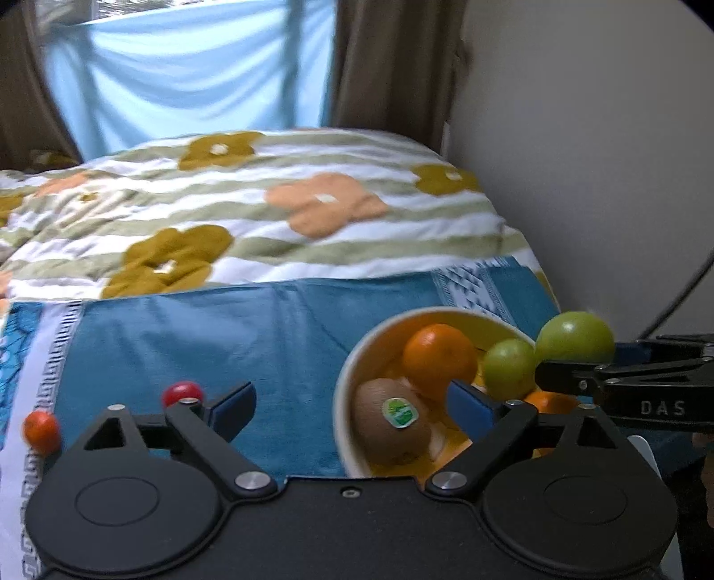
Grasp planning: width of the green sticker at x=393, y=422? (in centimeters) Approximately 2.3 cm
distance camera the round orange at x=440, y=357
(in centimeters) Approximately 23.1 cm
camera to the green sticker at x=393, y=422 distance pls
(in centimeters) Approximately 19.9 cm
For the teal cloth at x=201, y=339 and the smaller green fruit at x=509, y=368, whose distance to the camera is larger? The teal cloth
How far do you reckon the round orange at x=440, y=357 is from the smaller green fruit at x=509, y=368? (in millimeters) Approximately 60 mm
